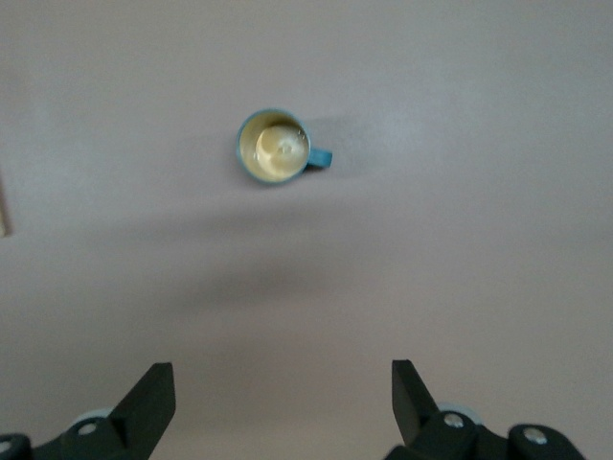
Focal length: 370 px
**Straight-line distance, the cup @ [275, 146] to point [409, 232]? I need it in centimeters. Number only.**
21.6

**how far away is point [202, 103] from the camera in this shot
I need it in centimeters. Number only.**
49.4

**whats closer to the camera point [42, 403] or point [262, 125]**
point [262, 125]

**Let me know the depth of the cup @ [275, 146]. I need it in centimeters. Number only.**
49.8

